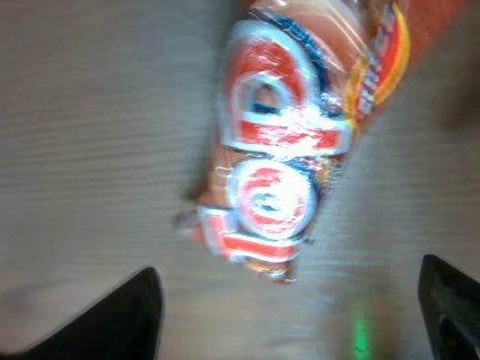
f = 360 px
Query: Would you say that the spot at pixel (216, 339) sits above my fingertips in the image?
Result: no
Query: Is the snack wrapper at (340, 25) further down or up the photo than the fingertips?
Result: up
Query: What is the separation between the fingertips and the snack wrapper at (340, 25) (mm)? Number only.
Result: 68
